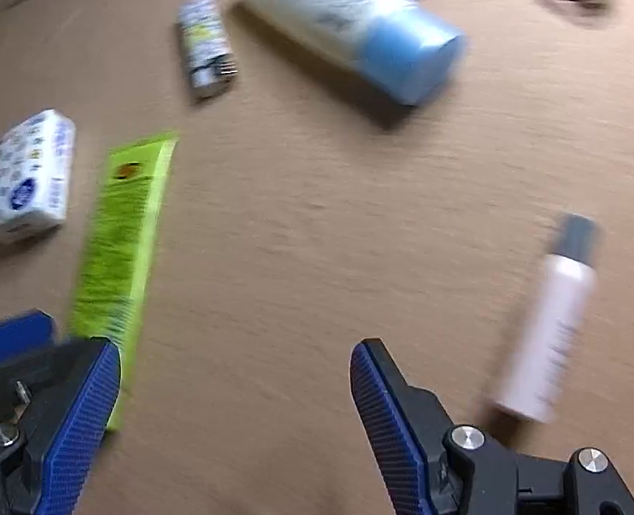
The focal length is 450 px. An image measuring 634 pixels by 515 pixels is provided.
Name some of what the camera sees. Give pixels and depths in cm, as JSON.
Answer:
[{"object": "pink bottle", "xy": [551, 323], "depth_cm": 13.3}]

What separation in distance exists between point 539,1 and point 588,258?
0.455 feet

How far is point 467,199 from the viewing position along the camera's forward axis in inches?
6.76

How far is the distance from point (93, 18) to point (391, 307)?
323mm

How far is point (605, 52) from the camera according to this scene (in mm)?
168

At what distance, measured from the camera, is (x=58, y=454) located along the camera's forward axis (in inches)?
2.62

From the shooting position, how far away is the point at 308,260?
0.18 m

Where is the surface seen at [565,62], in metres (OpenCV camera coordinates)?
(0.119, -0.085, 0.174)

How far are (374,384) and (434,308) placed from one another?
0.07m

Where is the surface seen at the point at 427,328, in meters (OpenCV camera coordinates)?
(0.041, 0.026, 0.162)

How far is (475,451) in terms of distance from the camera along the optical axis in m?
0.08

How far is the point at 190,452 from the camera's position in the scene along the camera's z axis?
17.2cm

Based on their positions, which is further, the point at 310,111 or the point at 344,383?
the point at 310,111

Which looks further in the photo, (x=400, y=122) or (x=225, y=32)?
(x=225, y=32)

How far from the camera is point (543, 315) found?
0.442ft

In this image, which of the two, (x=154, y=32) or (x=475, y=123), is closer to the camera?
(x=475, y=123)

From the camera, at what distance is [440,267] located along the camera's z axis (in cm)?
16.8

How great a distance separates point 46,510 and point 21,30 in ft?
1.54
